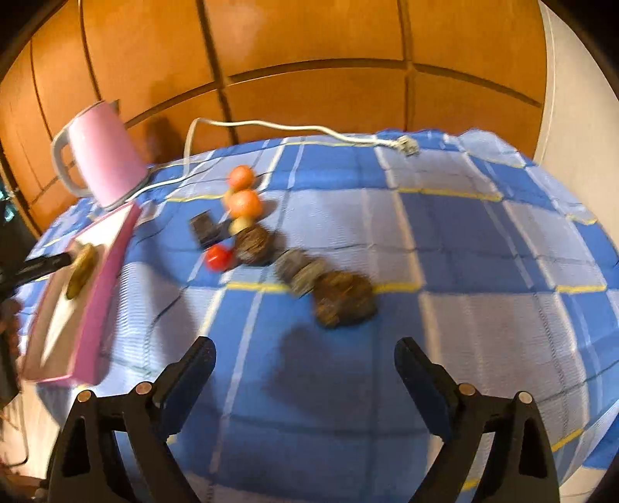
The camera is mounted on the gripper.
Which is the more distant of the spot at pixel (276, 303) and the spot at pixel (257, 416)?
The spot at pixel (276, 303).
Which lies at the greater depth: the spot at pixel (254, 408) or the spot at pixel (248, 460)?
The spot at pixel (254, 408).
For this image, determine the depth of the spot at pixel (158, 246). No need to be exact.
256 mm.
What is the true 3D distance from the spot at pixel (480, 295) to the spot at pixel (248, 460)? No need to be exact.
216 mm.
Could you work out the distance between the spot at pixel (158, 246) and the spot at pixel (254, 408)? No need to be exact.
228 mm.
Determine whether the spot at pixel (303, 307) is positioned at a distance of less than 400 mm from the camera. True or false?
True.
